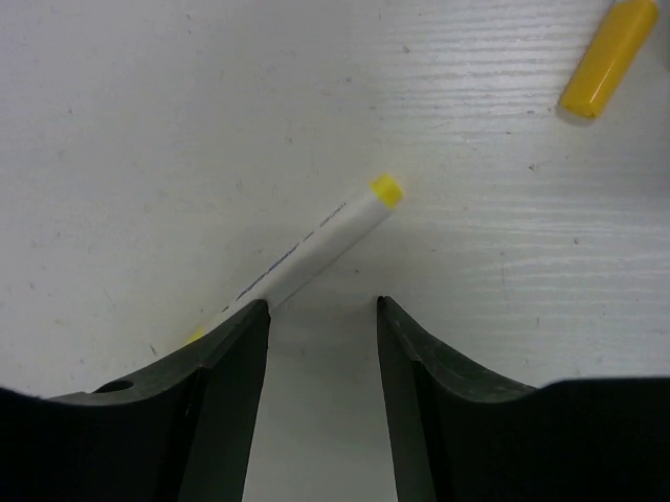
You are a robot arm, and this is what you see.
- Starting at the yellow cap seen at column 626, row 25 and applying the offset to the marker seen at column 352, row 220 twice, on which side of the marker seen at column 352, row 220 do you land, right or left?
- Left.
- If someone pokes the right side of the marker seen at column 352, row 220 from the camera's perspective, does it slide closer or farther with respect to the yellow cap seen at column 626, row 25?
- Farther.
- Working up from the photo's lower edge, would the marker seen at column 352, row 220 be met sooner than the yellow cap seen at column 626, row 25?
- Yes.
